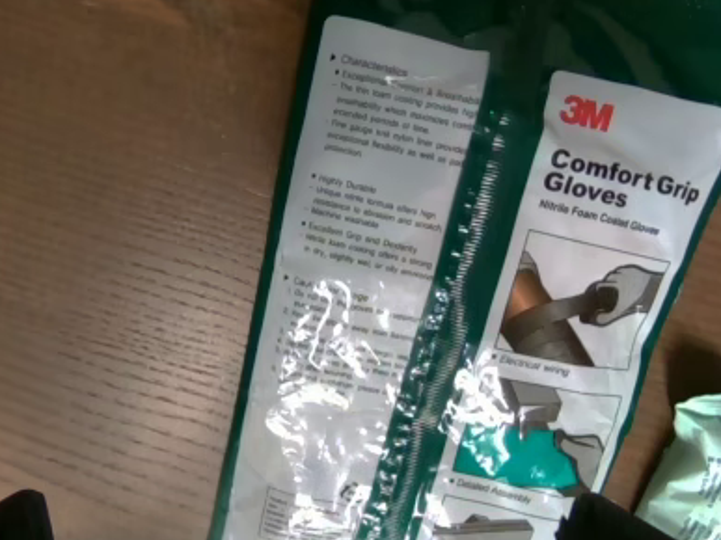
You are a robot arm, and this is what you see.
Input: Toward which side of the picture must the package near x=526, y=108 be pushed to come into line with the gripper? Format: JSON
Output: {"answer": "left"}
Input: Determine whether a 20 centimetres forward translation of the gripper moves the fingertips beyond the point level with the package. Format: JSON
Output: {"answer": true}
